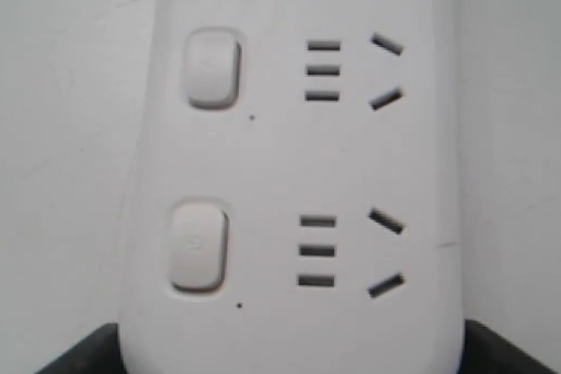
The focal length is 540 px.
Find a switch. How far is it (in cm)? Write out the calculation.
Position in the image: (213, 49)
Endpoints: (212, 29), (212, 109)
Apparent span = 109 - 29 = 80 px
Actual span: about 1.7 cm
Distance = focal length * actual span / apparent span = 540 * 1.7 / 80 = 11.5 cm
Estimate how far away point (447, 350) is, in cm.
9.4
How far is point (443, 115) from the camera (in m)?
0.107
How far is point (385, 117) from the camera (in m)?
0.106
